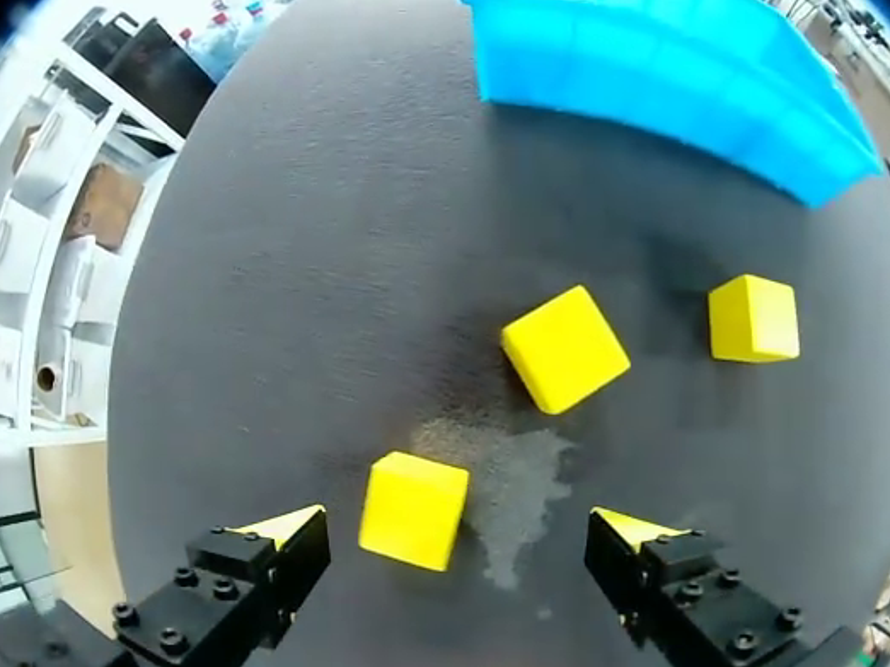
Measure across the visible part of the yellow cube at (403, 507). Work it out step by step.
Real size ≈ 3.1 cm
Edges: (365, 497), (459, 523)
Size in the image = √((459 - 365)² + (523 - 497)²) = 98 px
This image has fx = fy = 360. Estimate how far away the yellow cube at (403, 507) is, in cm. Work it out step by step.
Depth = focal length · real size / size in the image = 360 · 3.1 / 98 = 11.4 cm
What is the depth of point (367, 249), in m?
0.144
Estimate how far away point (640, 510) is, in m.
0.128
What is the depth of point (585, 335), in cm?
10.6
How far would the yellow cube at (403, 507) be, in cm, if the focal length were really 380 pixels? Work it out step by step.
Depth = focal length · real size / size in the image = 380 · 3.1 / 98 = 12.0 cm
